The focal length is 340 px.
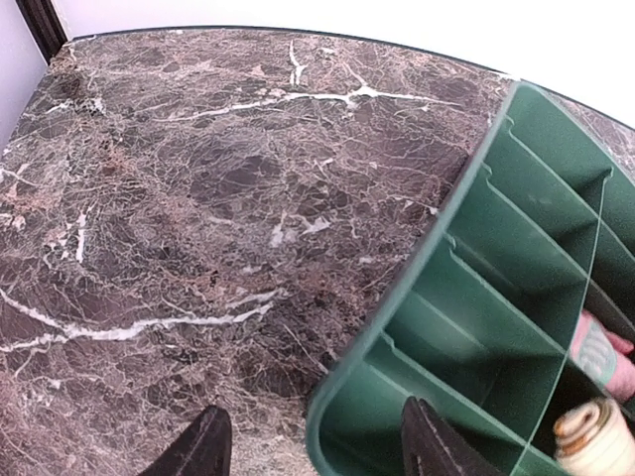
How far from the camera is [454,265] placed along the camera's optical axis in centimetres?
15.7

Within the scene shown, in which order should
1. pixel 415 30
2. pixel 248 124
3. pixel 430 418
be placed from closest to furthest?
1. pixel 430 418
2. pixel 248 124
3. pixel 415 30

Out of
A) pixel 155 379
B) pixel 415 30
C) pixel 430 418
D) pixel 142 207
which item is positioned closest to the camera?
pixel 430 418

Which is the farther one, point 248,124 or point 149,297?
point 248,124

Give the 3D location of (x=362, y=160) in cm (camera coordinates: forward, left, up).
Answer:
(26.6, -4.3, 6.3)

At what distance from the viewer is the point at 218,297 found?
8.42 inches

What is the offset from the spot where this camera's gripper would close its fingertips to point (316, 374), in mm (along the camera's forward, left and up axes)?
(112, -2, -33)

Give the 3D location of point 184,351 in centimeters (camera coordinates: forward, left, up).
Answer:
(19.8, 7.9, -7.1)

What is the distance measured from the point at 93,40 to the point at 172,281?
1.042 ft

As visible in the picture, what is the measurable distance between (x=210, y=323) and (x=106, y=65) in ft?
0.942

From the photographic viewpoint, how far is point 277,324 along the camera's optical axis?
21.2 cm

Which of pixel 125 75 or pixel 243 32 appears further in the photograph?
pixel 243 32

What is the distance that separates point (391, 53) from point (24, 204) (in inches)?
15.32

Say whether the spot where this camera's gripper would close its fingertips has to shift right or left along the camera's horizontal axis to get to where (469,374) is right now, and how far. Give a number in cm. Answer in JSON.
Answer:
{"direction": "right", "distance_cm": 10.6}

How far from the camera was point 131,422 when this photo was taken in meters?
0.176

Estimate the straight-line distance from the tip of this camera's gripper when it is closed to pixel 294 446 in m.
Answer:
0.121

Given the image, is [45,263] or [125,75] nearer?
[45,263]

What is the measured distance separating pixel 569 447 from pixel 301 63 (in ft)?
1.198

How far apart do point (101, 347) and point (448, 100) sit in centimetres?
37.3

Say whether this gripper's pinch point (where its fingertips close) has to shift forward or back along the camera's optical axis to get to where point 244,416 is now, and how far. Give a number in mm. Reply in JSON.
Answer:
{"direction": "forward", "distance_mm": 98}

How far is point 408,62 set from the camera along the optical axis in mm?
324

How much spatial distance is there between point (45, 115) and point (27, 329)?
0.208 m

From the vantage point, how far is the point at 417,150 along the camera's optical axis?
0.278 m

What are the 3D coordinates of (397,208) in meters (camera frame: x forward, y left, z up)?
(0.253, -0.067, 0.023)

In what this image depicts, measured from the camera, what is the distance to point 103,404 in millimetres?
177

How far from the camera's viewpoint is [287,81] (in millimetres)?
290

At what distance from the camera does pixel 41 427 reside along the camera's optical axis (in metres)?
0.161
